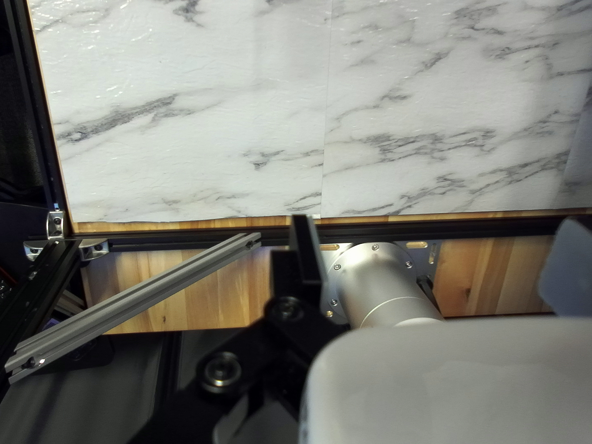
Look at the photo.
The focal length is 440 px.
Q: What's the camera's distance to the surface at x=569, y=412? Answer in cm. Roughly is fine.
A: roughly 7 cm
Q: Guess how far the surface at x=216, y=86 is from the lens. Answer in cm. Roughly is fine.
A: roughly 47 cm
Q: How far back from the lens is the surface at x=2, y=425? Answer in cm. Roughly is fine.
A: roughly 82 cm
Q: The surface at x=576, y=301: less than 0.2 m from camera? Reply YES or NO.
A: YES
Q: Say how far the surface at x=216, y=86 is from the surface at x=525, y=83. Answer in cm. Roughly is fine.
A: roughly 35 cm
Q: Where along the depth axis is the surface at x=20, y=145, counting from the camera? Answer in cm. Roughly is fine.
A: roughly 129 cm
